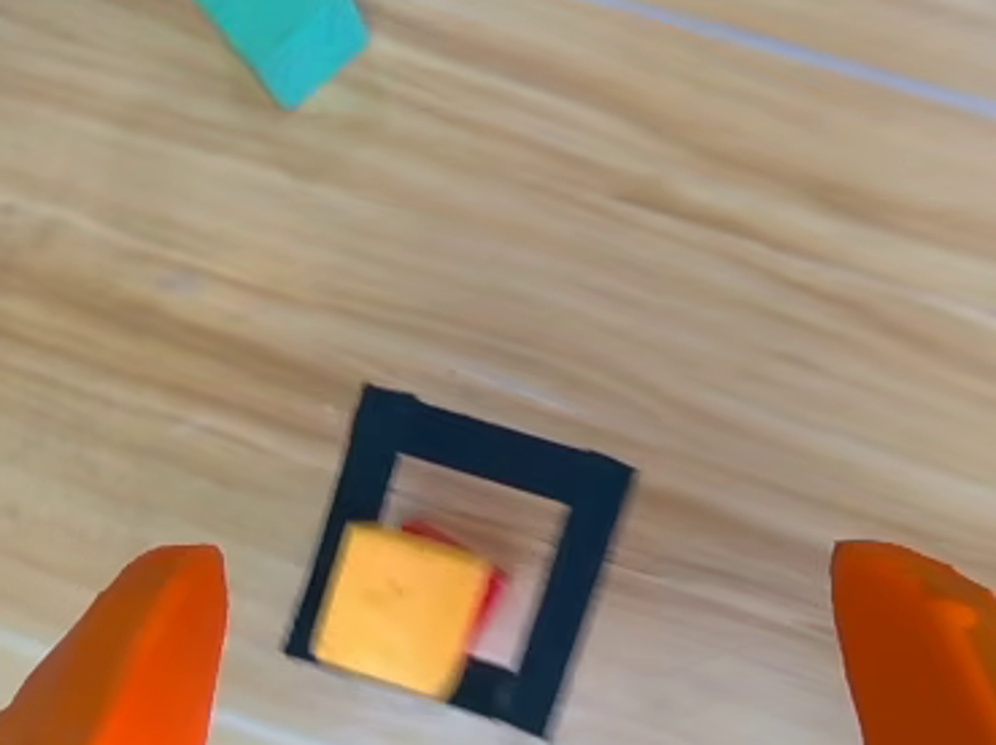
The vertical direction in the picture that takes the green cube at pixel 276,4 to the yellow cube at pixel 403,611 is down.
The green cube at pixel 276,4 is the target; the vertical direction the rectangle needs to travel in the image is up.
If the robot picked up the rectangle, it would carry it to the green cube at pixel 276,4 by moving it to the left in the frame.
